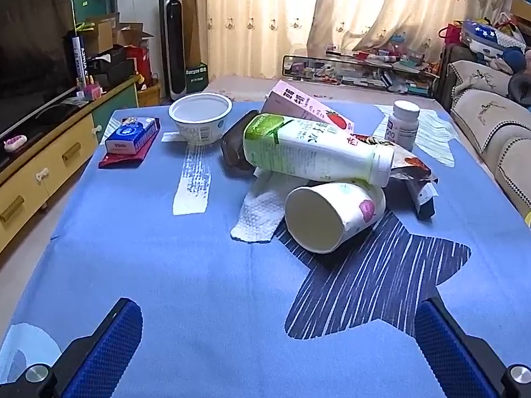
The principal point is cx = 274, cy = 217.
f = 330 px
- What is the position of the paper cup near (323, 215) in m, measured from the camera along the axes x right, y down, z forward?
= (0.045, 0.003, 0.302)
